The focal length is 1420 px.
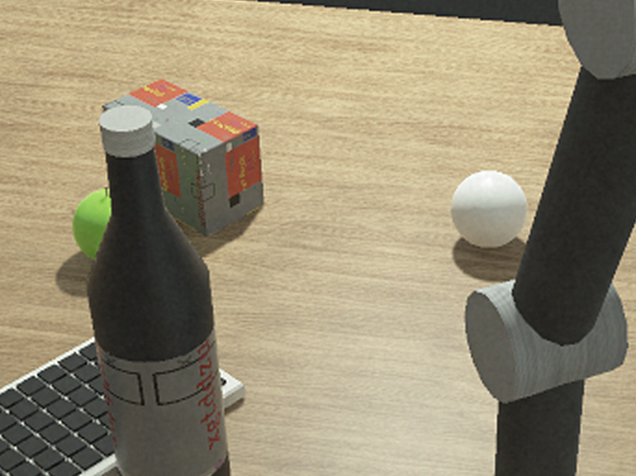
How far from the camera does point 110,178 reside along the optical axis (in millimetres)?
848

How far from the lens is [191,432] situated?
92.9 cm

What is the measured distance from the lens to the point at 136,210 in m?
0.852

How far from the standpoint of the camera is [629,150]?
671 mm

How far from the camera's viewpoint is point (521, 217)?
3.961ft

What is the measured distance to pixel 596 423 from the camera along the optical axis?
104.3 cm

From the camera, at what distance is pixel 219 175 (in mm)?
1247

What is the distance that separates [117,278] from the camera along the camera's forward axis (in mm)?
867

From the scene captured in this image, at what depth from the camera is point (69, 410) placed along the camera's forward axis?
105.7 cm
